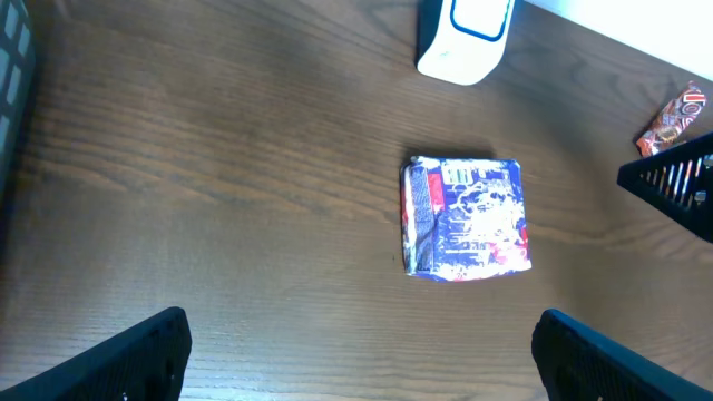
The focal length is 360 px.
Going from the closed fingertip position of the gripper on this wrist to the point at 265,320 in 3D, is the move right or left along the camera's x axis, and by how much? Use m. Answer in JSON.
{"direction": "left", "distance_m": 0.086}

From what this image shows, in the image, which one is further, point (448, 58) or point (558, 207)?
point (558, 207)

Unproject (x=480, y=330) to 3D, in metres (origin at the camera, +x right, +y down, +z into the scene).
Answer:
(0.139, 0.149, 0.416)

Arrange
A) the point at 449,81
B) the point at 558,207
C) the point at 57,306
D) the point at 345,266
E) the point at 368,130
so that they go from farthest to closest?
the point at 558,207
the point at 449,81
the point at 368,130
the point at 345,266
the point at 57,306

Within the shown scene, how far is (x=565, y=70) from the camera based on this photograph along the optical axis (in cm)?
53.6

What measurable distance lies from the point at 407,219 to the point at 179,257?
0.726ft

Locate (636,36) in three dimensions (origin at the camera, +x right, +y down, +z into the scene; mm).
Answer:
(452, -270, 585)

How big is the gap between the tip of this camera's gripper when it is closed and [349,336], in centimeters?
28.2

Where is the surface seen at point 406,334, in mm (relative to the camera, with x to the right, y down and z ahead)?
(49, 141, 382)

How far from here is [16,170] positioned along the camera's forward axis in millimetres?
280

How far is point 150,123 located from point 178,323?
0.281 m

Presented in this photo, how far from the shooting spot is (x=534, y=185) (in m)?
0.480

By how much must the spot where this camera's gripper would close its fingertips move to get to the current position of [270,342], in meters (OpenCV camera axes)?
(-0.081, 0.096, 0.236)

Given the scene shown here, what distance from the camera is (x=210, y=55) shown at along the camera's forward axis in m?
0.349

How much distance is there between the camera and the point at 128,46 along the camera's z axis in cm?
32.3

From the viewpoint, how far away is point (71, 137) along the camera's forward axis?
297 mm

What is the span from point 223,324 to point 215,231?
0.273 ft

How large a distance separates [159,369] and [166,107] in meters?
0.300

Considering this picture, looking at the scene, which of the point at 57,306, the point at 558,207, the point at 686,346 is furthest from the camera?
the point at 686,346

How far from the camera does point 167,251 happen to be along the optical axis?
311 millimetres

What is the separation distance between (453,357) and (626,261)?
32.6 centimetres

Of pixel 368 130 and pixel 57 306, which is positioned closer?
pixel 57 306

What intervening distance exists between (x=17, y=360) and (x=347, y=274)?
264mm

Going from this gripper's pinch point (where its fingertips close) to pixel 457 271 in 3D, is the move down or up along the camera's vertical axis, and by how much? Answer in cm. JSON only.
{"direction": "down", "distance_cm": 3.5}

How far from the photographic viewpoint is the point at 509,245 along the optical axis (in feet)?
1.221

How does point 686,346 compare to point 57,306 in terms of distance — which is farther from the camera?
point 686,346

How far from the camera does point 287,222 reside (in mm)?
353
